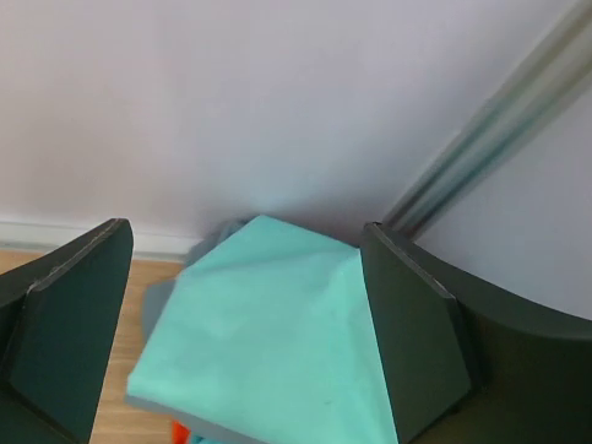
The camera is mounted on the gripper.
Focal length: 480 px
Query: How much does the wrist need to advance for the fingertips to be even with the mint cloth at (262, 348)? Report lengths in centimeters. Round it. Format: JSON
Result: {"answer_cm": 6}
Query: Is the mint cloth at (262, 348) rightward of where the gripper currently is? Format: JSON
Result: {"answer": true}
